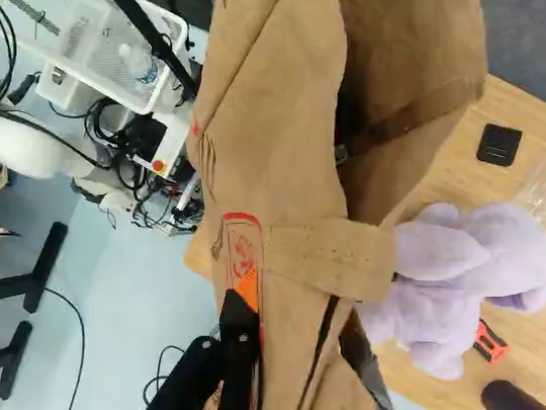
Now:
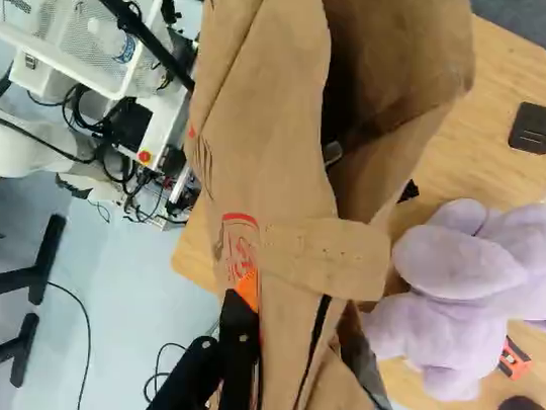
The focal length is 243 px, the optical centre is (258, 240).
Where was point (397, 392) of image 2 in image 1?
[390, 378]
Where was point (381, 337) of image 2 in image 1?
[374, 320]
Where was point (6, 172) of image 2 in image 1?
[37, 172]
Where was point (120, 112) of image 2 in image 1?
[135, 126]
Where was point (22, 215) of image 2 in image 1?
[24, 222]
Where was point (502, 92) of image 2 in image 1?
[470, 116]
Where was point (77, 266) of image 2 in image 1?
[76, 274]
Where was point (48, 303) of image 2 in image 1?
[43, 310]
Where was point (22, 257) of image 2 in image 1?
[20, 265]
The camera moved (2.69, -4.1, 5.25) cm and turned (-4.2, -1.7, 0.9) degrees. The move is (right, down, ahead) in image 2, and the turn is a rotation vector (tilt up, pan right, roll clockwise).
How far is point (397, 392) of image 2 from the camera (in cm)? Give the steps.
Match in image 1: (390, 378)
Lens distortion: small
With the camera's turn undone = (390, 378) rotated by (4.2, 1.7, -0.9) degrees = (396, 355)
Disparity in y = 355 - 392 = -37 px
Pixels from centre = 355 - 240 = 115 px
Depth = (focal length * move down - pixels from centre * move ahead) / disparity = (243 * (-4.1) - 115 * 5.25) / (-37) = (-996.3 - 603.75) / (-37) = -1600.05 / (-37) = 43.2 cm
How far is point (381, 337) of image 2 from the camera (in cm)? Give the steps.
Match in image 1: (374, 320)
Lens distortion: small
With the camera's turn undone = (374, 320) rotated by (4.2, 1.7, -0.9) degrees = (382, 300)
Disparity in y = 300 - 337 = -37 px
Pixels from centre = 300 - 240 = 60 px
Depth = (focal length * move down - pixels from centre * move ahead) / disparity = (243 * (-4.1) - 60 * 5.25) / (-37) = (-996.3 - 315) / (-37) = -1311.3 / (-37) = 35.4 cm
